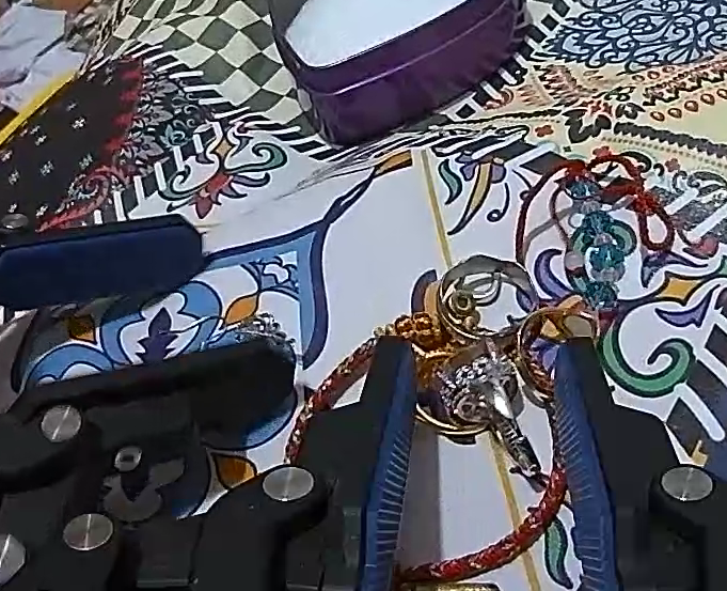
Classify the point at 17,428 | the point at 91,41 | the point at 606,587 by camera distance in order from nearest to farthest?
the point at 606,587 < the point at 17,428 < the point at 91,41

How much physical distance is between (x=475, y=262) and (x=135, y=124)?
0.161 meters

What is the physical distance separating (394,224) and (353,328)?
31 mm

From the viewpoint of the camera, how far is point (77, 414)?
0.332 ft

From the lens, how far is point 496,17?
0.700ft

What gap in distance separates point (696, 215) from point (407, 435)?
8.9cm

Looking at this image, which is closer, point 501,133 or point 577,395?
point 577,395

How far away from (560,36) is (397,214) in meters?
0.120

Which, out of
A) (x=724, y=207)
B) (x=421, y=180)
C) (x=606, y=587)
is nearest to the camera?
(x=606, y=587)

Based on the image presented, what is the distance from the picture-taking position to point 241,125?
0.243 metres

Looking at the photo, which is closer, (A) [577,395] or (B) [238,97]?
(A) [577,395]

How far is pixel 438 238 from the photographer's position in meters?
0.157

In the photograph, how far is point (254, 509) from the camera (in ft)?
0.259

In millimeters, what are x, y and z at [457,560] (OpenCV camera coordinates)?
(14, 46, 107)

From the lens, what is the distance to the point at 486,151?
6.65 inches

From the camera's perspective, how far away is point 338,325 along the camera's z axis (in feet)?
0.489

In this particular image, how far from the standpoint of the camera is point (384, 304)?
15.0 cm

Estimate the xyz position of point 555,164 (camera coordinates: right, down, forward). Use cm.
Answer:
(4.8, -3.3, 16.0)

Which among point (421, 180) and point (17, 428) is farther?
point (421, 180)

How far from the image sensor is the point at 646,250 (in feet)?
0.460

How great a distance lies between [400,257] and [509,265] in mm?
26

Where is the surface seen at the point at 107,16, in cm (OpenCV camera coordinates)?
(-34.1, -33.7, 74.7)

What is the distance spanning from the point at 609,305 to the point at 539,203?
0.033 meters
